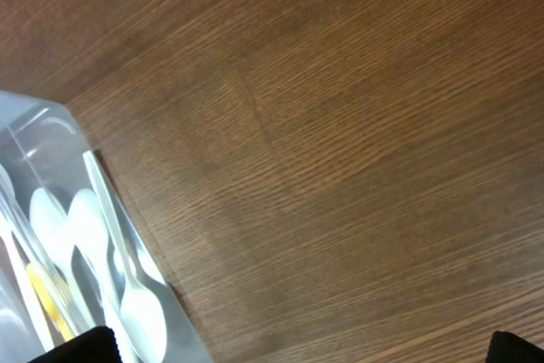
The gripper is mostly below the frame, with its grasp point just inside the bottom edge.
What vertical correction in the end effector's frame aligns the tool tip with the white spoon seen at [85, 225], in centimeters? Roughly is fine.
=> down 6 cm
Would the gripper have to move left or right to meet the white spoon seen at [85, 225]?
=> left
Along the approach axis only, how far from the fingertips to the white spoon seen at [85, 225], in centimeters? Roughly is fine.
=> 19 cm
